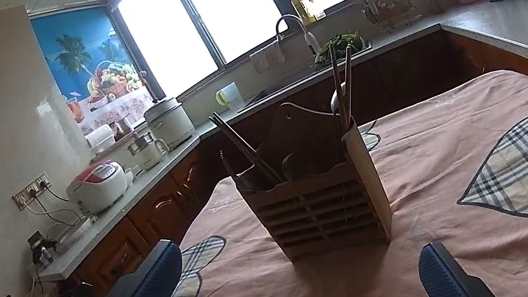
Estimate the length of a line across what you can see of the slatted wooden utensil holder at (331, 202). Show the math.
Real size ≈ 18.5 cm
Edge pixels: (277, 111), (336, 248)
Size in pixels = sqrt((336 - 277)^2 + (248 - 111)^2) = 149 px
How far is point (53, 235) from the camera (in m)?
1.142
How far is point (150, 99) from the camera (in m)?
2.391
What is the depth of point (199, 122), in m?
2.341
